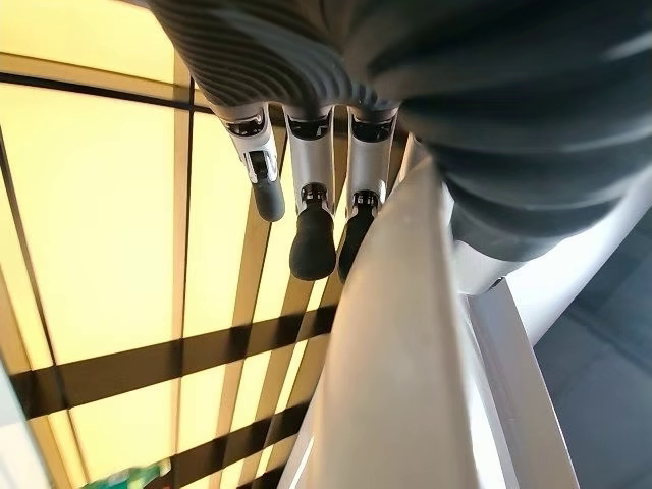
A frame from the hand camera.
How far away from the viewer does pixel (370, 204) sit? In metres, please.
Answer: About 0.144 metres from the camera.
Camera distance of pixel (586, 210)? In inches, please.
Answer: It's 2.8 inches away.
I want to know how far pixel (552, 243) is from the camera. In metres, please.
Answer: Pixel (552, 243) sits about 0.086 metres away.
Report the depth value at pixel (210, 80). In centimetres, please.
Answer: It's about 9.4 centimetres away.
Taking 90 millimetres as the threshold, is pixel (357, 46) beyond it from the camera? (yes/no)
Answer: No.
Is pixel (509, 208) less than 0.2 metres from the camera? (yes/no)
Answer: Yes.
